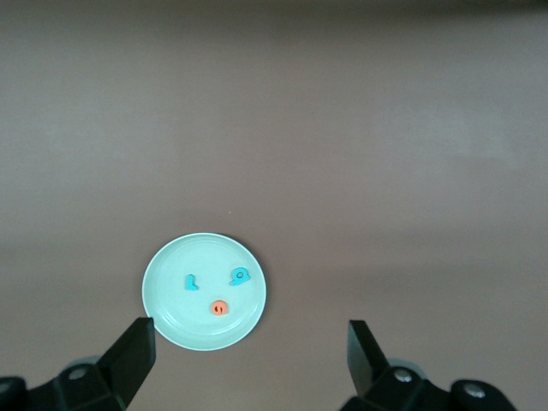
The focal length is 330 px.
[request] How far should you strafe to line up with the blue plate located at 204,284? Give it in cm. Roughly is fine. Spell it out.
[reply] Left eleven centimetres
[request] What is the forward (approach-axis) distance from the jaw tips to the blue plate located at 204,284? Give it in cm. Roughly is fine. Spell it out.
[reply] Thirty-eight centimetres
